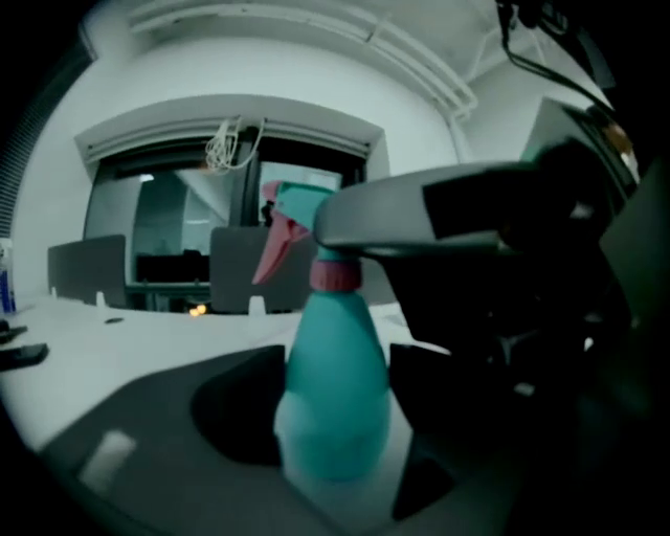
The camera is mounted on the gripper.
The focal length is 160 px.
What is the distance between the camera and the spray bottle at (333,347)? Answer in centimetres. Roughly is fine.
It's about 9 centimetres away.
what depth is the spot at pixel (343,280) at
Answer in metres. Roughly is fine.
I'd estimate 0.10 metres.
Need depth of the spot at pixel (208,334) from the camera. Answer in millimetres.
Looks like 266 millimetres.
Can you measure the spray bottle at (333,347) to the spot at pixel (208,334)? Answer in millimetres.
Straight line: 334 millimetres.
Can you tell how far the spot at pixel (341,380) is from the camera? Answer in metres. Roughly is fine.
The depth is 0.07 metres.
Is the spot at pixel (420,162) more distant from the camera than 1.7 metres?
No.
